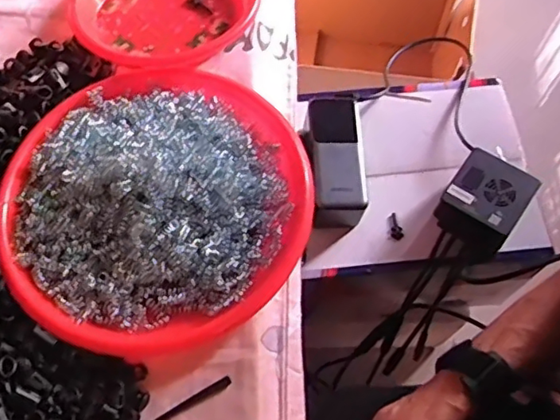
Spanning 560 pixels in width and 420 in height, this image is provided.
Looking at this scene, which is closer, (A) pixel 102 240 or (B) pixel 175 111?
(A) pixel 102 240

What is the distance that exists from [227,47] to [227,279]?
0.702ft

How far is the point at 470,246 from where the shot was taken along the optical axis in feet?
1.919

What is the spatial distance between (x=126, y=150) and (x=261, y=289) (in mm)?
141

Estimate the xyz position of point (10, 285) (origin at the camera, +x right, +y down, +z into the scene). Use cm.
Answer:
(-18.7, 5.3, 39.5)

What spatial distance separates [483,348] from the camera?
1.359 feet

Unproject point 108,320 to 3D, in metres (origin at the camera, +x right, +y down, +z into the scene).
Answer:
(-0.119, 0.077, 0.394)

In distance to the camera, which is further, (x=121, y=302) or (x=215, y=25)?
(x=215, y=25)

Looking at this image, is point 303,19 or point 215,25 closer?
point 215,25

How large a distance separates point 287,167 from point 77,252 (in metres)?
0.166

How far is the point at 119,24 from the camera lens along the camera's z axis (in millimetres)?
517

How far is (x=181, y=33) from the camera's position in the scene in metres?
0.503

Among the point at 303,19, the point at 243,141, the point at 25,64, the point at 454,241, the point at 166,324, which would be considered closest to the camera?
the point at 166,324

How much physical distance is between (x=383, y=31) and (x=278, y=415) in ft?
2.935

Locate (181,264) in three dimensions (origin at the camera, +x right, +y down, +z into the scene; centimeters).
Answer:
(-7.0, 3.9, 40.3)

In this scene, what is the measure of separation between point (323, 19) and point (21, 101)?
797 millimetres

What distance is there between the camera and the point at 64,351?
0.379 metres

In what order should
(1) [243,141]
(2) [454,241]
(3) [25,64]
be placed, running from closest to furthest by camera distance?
(1) [243,141] → (3) [25,64] → (2) [454,241]

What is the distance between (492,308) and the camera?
2.473ft

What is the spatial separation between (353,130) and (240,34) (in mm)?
166

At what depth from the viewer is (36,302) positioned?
0.389 m

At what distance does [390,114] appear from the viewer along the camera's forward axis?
64.2cm

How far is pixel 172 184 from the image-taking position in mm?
412
